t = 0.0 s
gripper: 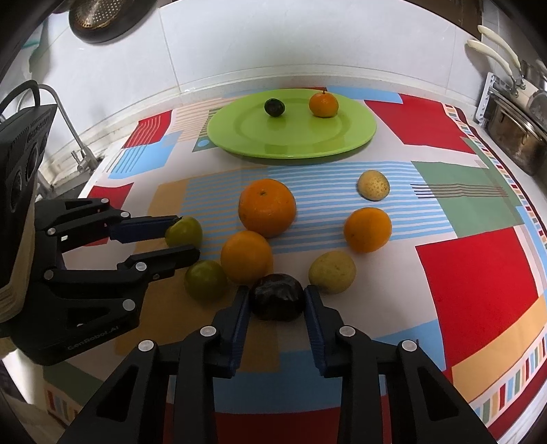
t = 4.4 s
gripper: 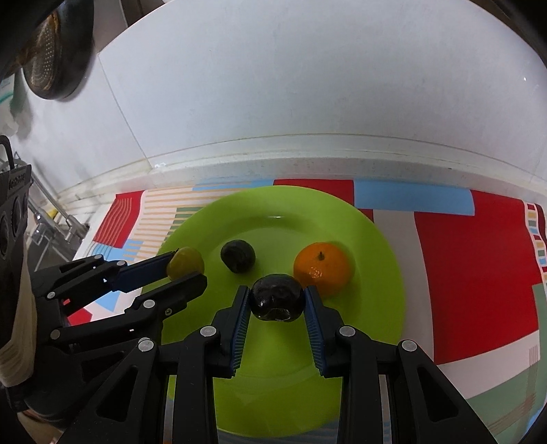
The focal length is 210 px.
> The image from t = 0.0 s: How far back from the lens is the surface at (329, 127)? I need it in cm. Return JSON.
{"result_cm": 24.7}
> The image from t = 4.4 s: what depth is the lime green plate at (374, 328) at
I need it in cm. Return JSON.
{"result_cm": 11.8}
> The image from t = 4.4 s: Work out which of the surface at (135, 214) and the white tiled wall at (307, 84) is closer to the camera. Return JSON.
{"result": "white tiled wall at (307, 84)"}
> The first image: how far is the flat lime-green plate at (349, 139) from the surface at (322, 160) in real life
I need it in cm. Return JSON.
{"result_cm": 4.2}
